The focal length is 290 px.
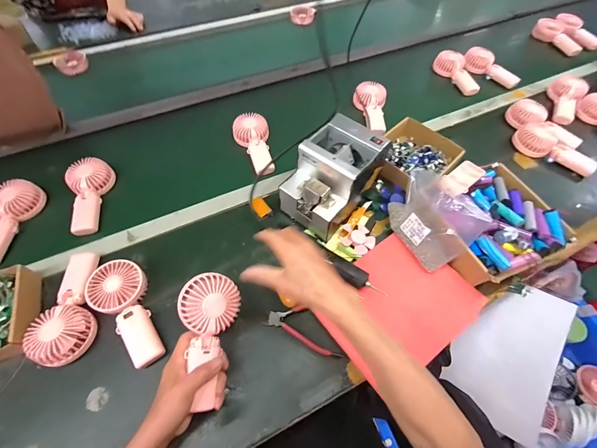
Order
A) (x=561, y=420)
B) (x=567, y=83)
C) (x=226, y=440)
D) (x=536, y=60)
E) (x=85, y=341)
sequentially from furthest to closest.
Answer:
(x=536, y=60)
(x=567, y=83)
(x=561, y=420)
(x=85, y=341)
(x=226, y=440)

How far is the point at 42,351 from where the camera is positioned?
422mm

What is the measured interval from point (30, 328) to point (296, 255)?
426mm

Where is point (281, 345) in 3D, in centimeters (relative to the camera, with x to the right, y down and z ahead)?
(-2.8, 20.2, 47.8)

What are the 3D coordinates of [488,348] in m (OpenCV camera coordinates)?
(0.454, 0.298, 0.689)

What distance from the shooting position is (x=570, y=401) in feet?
2.146

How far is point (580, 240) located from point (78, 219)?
1.018m

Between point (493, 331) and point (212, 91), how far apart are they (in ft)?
3.150

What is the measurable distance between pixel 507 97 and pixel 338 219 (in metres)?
0.670

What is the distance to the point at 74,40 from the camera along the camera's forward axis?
0.959 meters

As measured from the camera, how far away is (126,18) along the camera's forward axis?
97.3 cm

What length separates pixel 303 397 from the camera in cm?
44.3

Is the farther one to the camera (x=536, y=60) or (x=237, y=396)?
(x=536, y=60)

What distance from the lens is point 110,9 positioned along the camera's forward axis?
1008 mm

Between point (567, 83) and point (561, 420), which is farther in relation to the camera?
point (567, 83)

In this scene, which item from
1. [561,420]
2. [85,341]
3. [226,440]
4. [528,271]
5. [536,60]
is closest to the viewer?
[226,440]

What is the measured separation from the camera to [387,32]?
1128 mm

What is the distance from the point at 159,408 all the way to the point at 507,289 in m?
0.593

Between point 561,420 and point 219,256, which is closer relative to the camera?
point 219,256

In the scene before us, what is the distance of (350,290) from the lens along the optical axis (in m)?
0.374

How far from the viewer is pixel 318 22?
1101mm

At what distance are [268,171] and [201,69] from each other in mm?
690

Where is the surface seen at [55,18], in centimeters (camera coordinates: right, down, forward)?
(-85.5, -72.6, 101.3)
